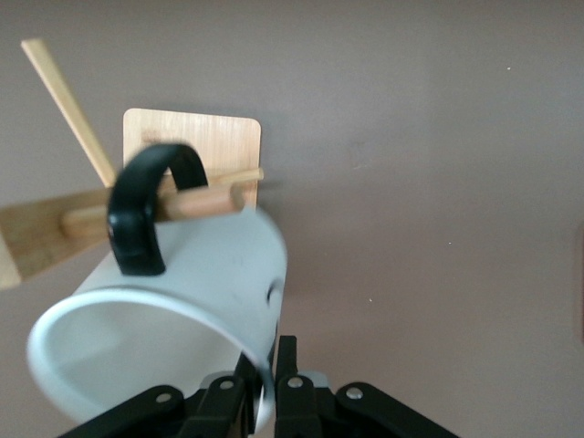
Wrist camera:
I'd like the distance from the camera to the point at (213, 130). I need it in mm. 422
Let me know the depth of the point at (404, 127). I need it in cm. 44.3
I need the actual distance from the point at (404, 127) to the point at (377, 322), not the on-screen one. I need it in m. 0.263
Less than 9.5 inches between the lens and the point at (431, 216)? no
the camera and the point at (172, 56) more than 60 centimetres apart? no
